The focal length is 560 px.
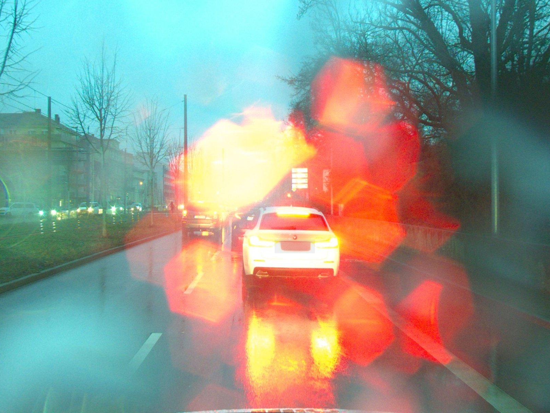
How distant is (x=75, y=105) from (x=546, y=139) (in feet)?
52.3

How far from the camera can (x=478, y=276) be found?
12009 millimetres

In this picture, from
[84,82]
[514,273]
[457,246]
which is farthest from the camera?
[84,82]

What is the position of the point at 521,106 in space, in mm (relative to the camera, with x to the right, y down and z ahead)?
(6921, -2677, 15682)

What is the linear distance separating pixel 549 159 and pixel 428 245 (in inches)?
171

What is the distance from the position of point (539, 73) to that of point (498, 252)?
20.8ft

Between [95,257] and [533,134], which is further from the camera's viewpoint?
[533,134]

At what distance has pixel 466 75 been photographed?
18.8 m

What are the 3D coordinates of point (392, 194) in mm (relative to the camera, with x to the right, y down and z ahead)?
(4896, -462, 23295)

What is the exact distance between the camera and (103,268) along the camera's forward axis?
13.0 m

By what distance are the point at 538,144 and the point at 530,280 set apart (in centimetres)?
715

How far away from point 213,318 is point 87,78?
1454 centimetres

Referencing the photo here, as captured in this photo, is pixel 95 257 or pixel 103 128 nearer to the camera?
pixel 95 257

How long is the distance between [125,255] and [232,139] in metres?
47.2

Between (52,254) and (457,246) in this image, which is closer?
(457,246)

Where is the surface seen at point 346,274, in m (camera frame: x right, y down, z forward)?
(1.25, 1.13, 9.73)

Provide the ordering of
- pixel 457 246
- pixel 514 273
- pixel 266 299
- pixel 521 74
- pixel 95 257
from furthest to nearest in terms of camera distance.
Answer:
pixel 521 74 → pixel 95 257 → pixel 457 246 → pixel 514 273 → pixel 266 299

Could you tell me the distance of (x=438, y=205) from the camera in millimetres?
18406

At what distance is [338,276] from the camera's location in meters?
9.76

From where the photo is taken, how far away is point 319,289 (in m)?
9.68

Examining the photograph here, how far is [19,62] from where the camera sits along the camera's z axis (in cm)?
1097

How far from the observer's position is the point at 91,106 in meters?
20.7

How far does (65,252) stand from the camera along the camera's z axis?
50.9 feet
